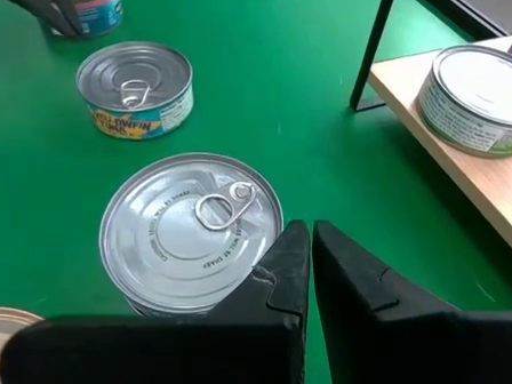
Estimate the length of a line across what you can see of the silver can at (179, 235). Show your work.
True span ≈ 8.6 cm
Edges: (116, 285), (259, 174)
Apparent span = √((259 − 116)² + (285 − 174)²) = 181 px
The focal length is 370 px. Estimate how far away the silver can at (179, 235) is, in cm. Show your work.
Distance from the camera = focal length × true span / apparent span = 370 × 8.6 / 181 = 17.6 cm
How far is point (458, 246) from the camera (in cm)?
26.0
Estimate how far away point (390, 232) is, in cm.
26.1
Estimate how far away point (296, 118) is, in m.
0.324
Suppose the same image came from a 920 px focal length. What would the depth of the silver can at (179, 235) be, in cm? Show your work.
Distance from the camera = focal length × true span / apparent span = 920 × 8.6 / 181 = 43.7 cm
